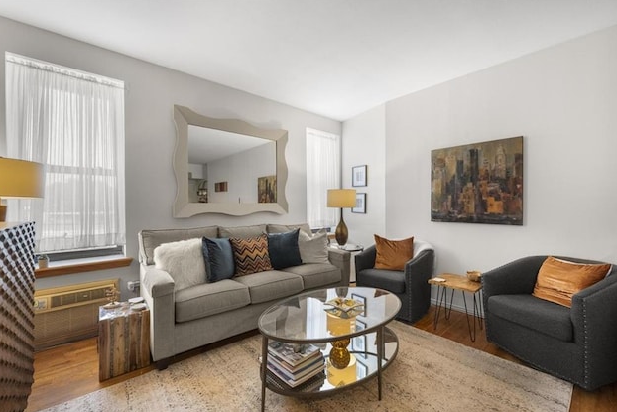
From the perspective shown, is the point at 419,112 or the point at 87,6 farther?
the point at 419,112

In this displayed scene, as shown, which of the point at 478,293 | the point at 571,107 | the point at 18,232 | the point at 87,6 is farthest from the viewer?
the point at 478,293

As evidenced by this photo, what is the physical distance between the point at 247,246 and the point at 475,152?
263cm

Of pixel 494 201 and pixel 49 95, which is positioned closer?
pixel 49 95

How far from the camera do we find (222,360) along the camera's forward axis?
225 cm

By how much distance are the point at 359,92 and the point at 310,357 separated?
3128 mm

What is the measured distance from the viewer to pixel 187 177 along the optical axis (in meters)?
3.20

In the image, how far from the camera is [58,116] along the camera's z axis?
8.22 ft

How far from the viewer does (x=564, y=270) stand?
227 cm

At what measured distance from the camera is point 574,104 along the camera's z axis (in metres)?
2.53

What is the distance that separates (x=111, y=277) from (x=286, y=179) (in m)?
2.32

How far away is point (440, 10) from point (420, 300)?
8.46 ft

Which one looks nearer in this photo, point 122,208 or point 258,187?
point 122,208

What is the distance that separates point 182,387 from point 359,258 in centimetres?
217

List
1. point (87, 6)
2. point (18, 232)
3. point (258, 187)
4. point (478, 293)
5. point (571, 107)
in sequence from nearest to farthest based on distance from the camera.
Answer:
point (18, 232) → point (87, 6) → point (571, 107) → point (478, 293) → point (258, 187)

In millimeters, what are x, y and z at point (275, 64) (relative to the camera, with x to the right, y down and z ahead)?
(-342, -1457, 2972)

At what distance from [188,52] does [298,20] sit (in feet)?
3.78

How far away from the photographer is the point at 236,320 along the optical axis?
2489 mm

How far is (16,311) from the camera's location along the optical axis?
4.47ft

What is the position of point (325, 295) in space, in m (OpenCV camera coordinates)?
(0.14, 0.74, 2.39)

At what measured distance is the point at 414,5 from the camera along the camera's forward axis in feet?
6.87

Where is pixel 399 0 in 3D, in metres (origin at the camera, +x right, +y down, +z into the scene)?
(0.64, -1.45, 2.05)

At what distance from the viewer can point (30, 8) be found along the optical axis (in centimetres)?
215
